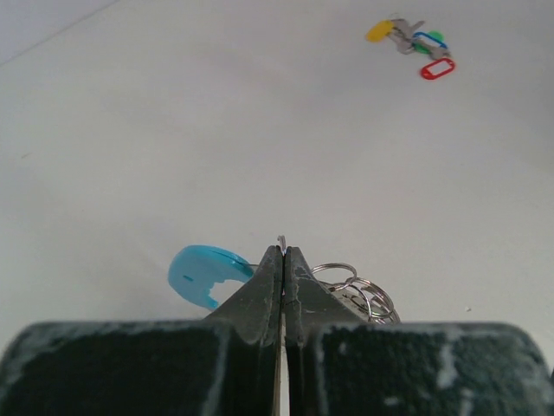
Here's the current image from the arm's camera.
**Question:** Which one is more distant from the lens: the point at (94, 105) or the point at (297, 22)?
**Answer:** point at (297, 22)

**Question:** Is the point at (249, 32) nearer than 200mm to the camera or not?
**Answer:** no

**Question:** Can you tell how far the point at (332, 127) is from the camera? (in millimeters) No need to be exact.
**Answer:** 416

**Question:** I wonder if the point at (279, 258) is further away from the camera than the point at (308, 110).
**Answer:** no

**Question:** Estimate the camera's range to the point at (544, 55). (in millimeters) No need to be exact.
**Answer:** 468

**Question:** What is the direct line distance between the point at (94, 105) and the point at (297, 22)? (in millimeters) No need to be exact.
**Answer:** 295

